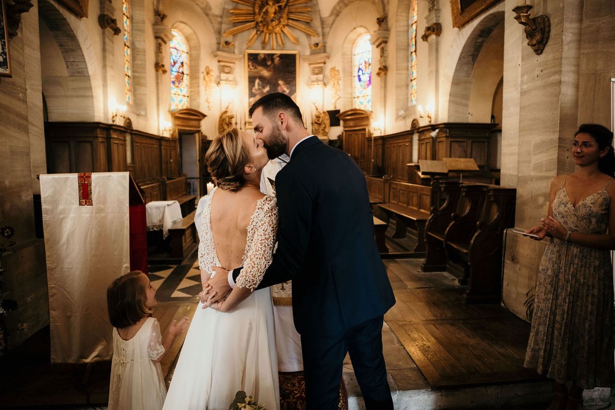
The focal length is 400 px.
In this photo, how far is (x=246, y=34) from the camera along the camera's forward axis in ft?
51.0

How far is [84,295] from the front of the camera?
284cm

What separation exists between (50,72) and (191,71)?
7721 mm

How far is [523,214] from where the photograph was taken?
4.13 meters

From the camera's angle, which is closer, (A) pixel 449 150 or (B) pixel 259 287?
(B) pixel 259 287

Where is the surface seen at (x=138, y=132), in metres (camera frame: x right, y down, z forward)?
(-4.31, -1.84, 10.14)

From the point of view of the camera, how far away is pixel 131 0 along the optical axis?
10680 millimetres

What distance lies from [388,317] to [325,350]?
8.03 feet

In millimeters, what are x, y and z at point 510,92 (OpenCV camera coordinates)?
(2352, -1306, 4602)

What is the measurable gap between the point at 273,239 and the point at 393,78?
1110 centimetres

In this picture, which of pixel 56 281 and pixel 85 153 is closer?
pixel 56 281

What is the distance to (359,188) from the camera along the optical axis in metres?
1.79

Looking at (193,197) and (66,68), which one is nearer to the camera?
(66,68)

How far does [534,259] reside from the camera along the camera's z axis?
12.7ft

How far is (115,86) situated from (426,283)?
302 inches

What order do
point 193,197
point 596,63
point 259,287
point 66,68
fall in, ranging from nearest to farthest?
point 259,287, point 596,63, point 66,68, point 193,197

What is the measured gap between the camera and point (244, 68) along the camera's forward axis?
1552cm

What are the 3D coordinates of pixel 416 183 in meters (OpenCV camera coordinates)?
(2.36, -0.46, 8.61)

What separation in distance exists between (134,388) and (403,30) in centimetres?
1150

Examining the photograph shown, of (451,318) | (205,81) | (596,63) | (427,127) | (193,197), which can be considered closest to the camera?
(596,63)

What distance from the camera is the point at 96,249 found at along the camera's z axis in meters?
2.83

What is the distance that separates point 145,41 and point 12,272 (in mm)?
9427

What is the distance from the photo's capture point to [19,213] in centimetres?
354
